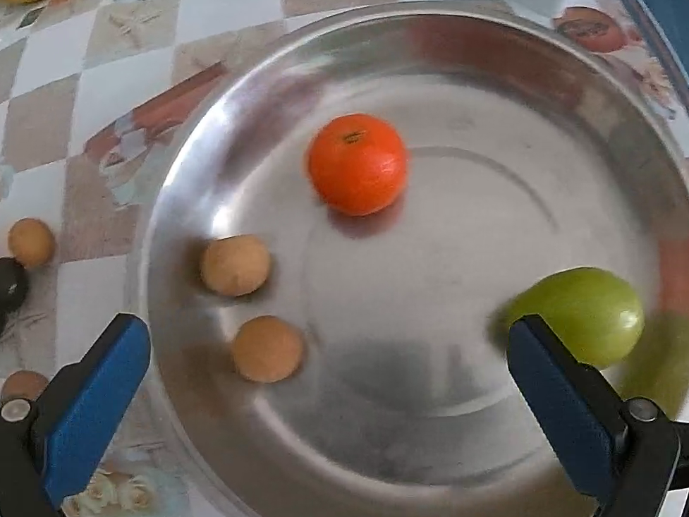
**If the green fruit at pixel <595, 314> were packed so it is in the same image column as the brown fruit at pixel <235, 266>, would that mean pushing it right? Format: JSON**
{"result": "no"}

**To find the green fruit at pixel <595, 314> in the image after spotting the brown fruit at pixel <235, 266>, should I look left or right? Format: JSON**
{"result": "right"}

